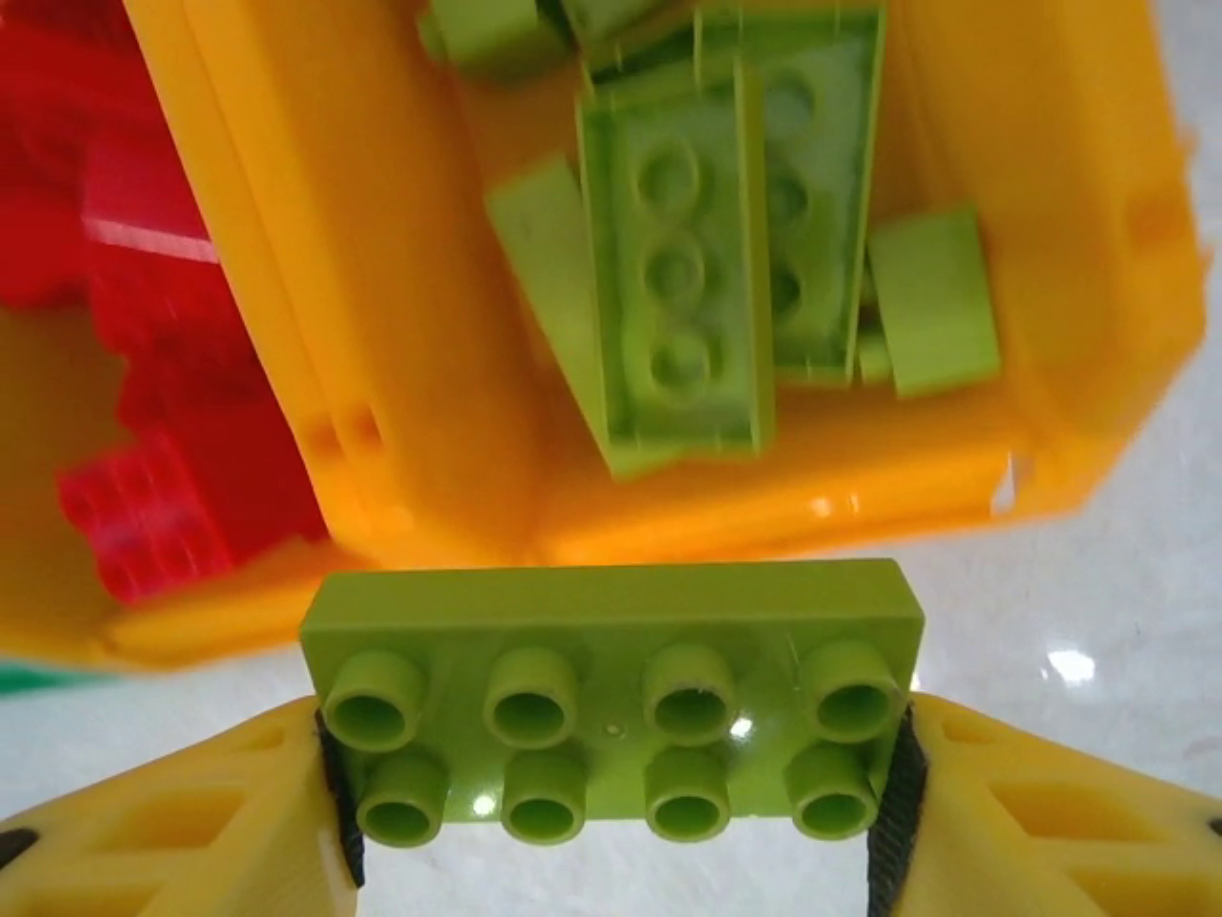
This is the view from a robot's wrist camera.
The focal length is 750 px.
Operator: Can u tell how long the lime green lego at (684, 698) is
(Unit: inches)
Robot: about 2.4 in
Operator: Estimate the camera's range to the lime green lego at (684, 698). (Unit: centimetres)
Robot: about 8.2 cm
